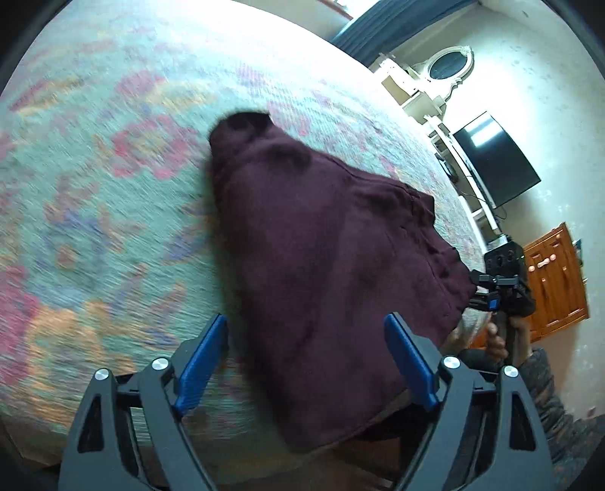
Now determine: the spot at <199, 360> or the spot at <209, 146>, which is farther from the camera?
spot at <209, 146>

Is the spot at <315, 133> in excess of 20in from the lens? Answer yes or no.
No.

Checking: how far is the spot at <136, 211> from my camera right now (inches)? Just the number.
3.8

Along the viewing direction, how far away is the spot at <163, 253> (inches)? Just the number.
3.9

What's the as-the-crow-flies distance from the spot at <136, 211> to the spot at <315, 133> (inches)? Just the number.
8.2

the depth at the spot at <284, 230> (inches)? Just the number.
4.8

